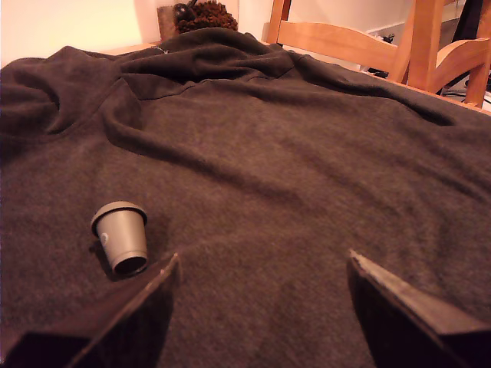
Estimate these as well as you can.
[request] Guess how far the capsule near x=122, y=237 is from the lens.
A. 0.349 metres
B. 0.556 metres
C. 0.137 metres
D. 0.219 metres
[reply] D
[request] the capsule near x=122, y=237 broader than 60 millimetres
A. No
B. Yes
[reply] A
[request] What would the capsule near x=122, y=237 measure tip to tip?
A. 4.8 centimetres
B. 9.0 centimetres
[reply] A
